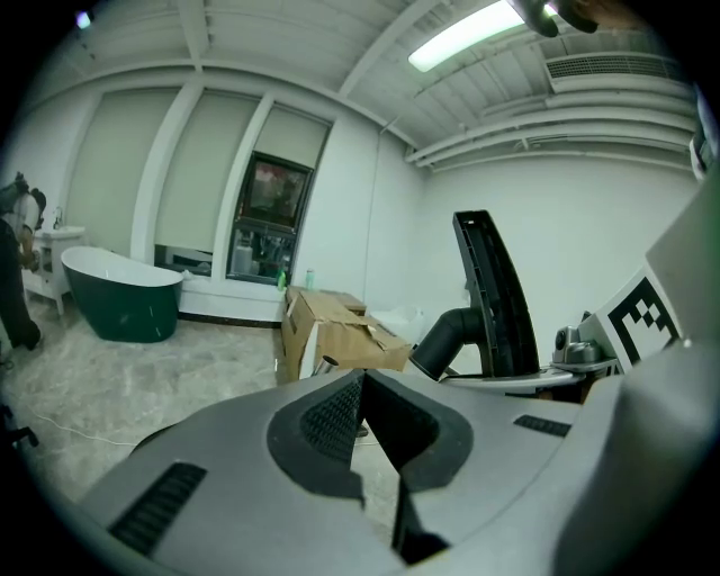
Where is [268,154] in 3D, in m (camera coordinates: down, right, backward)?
(-1.401, -1.010, -1.415)

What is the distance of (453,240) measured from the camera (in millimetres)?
1792

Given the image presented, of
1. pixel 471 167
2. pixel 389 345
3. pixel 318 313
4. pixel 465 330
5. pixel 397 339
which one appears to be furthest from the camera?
pixel 471 167

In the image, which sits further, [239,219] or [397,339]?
[239,219]

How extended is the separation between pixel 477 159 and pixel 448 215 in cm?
82.4

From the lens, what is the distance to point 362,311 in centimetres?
165.2

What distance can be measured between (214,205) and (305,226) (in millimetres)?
972

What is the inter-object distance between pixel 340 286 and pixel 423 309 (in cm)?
105.5

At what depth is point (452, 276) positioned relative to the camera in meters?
1.75

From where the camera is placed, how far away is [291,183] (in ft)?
5.53

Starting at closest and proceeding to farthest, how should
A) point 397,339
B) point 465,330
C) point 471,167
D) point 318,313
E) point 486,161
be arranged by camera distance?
point 465,330 → point 318,313 → point 397,339 → point 486,161 → point 471,167

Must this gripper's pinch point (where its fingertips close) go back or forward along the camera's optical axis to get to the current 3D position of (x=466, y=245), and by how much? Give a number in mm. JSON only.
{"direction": "forward", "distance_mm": 50}

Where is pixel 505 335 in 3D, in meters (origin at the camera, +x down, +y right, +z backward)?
(0.043, 0.120, -0.115)

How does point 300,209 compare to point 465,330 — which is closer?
point 465,330

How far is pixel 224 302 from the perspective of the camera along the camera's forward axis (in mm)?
1436

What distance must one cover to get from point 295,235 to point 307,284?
687mm

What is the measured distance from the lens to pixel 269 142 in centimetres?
137.2

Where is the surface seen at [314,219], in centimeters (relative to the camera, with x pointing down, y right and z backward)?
(-68.9, -50.7, -169.1)

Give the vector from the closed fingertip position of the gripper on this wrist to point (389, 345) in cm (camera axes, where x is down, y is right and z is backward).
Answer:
(36.4, 17.9, -100.4)

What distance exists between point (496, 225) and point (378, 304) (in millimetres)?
1678

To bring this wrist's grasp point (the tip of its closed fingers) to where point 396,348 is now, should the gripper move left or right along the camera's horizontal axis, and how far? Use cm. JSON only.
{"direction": "right", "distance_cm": 22.9}

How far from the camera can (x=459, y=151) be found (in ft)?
5.03

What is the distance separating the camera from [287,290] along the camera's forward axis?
61.43 inches

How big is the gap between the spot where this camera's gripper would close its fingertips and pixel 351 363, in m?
0.90

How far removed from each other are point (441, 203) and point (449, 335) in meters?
2.35

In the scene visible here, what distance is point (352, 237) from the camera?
6.390 ft
